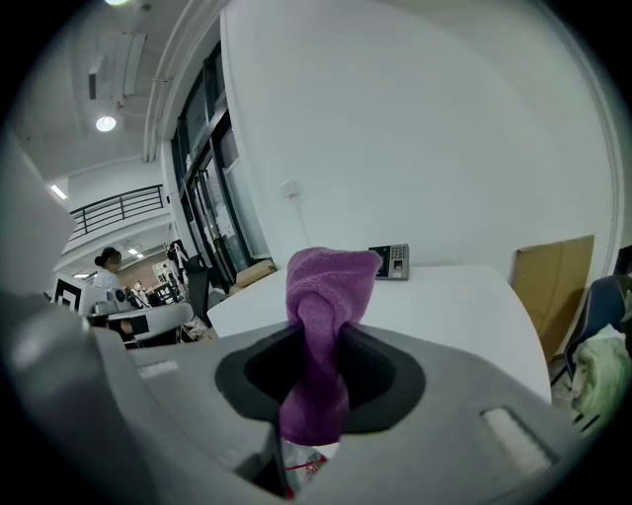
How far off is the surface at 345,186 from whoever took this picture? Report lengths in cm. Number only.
69.1

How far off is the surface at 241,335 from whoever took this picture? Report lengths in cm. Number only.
7.3

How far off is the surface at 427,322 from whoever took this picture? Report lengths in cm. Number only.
28.5

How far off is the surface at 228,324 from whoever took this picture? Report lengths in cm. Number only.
53.0

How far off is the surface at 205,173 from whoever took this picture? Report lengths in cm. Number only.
205.4

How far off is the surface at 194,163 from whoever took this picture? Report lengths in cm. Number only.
193.9

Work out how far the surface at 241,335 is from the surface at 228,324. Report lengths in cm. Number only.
61.7

